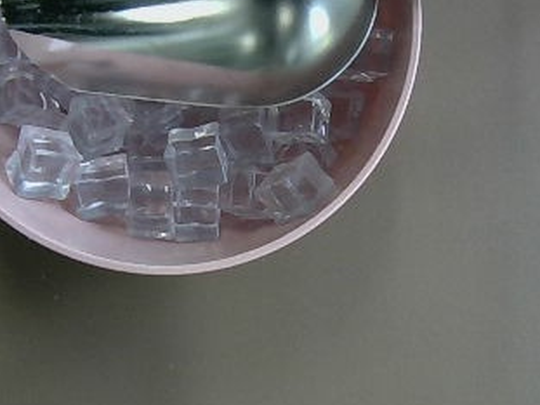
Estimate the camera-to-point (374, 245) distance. Roughly 0.411 m.
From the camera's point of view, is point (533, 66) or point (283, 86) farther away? Point (533, 66).
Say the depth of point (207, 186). Roughly 0.362 m.
